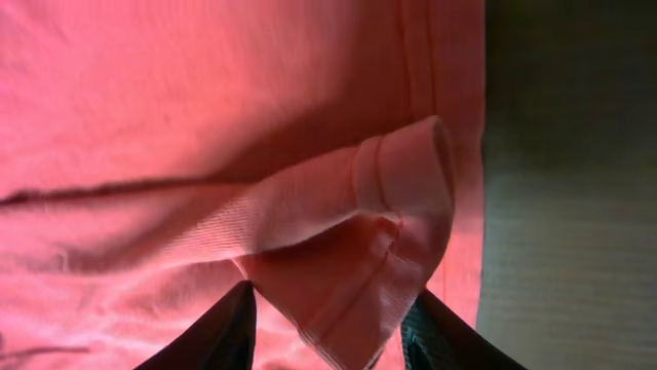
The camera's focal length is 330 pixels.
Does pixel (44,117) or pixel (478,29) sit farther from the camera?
pixel (44,117)
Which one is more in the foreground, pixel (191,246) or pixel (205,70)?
pixel (205,70)
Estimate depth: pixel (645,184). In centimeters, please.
around 9.1 centimeters
